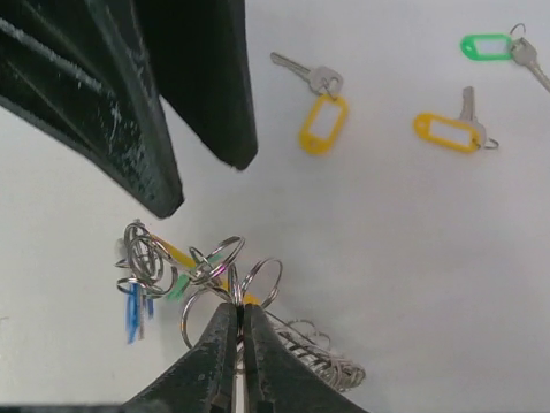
If the hand sits mid-frame, which side of it, left or right, has more room to spare because of the green key tag at 487,45? Format: JSON Answer: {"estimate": "left"}
From the camera's view, a person staring at the green key tag at 487,45 hears 'look at the orange-tagged key at 321,130'. Which way do they turn, right or left? Format: JSON Answer: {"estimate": "left"}
If a right-to-left scan line sweeps across the photo, does it pass the gripper before or after the orange-tagged key at 321,130? Format: JSON Answer: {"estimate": "after"}
